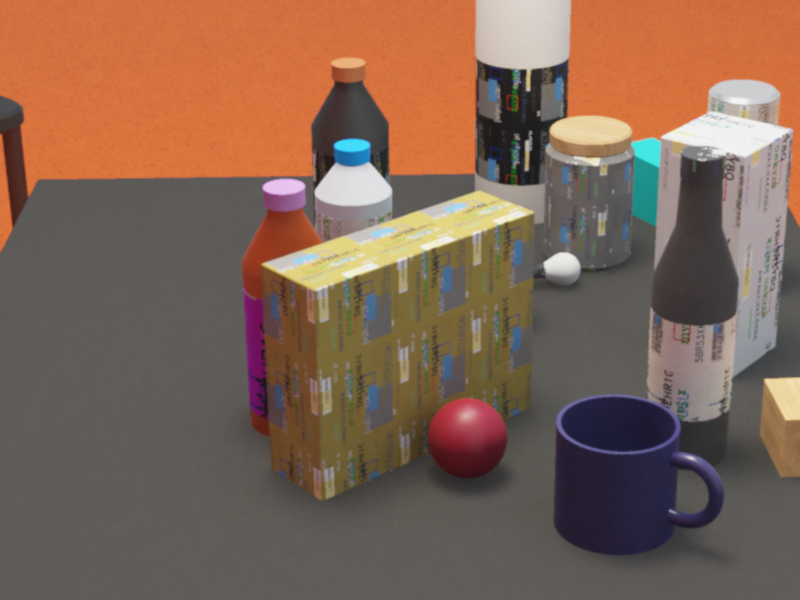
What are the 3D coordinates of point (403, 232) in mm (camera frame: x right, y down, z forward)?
(2, -48, 1265)

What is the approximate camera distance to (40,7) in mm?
4749

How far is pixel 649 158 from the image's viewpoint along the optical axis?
168.9 centimetres

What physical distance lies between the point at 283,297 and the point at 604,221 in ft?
1.486

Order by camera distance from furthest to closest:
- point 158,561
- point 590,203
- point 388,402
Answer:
1. point 590,203
2. point 388,402
3. point 158,561

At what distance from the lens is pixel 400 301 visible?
123.5cm

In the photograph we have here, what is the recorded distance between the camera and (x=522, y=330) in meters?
1.330

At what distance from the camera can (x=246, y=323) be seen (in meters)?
1.311

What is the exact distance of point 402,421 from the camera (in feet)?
4.181

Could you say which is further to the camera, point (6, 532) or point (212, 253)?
point (212, 253)

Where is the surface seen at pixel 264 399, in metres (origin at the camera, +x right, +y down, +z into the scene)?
(-0.100, 0.074, 1.320)

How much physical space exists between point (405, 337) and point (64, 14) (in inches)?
142.93

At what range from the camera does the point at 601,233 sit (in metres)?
1.578

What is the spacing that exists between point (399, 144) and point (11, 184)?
1295 millimetres

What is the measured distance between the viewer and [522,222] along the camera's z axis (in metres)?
1.293

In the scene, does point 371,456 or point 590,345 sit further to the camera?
point 590,345

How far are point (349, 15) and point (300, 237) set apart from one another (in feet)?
11.260

